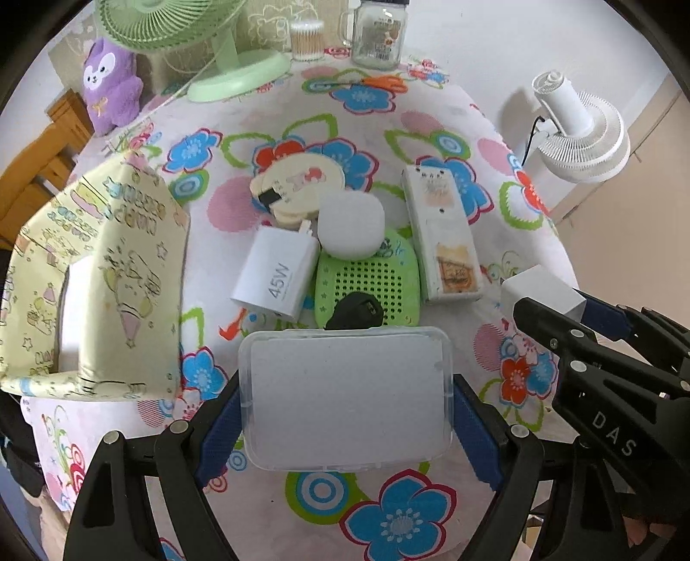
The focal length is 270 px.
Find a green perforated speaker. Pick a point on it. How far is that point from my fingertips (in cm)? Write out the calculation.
Where the fingertips would meet: at (347, 370), depth ≈ 13.1 cm
Green perforated speaker: at (389, 275), depth ≈ 18.4 cm
Ahead = object depth − fingertip depth = 18.4 − 13.1 = 5.3 cm
Right of the fingertips ≈ 2.9 cm
Down from the fingertips ≈ -5.3 cm
Distance = √(ahead² + right² + down²) = √(5.3² + 2.9² + (-5.3)²) = 8.0 cm
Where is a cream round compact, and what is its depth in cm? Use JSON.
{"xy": [291, 187], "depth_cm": 20.4}
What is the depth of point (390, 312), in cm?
17.6
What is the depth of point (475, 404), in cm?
8.3
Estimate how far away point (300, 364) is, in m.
0.095
